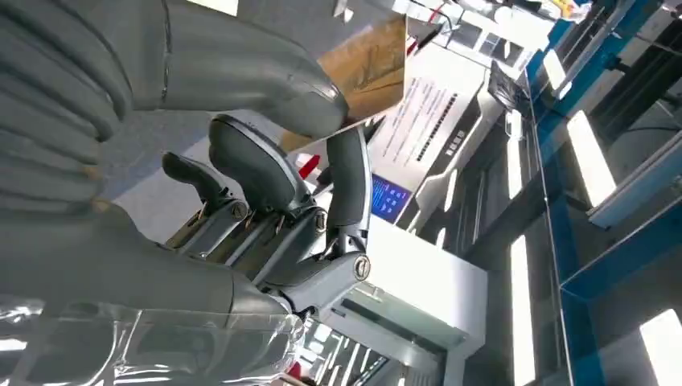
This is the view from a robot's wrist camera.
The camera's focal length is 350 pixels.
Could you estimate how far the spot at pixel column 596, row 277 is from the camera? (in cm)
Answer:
228.5 centimetres
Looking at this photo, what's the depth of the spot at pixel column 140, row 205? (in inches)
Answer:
72.8 inches
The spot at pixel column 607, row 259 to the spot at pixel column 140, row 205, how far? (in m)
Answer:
2.800 metres
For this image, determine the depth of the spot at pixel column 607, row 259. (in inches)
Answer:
85.8 inches
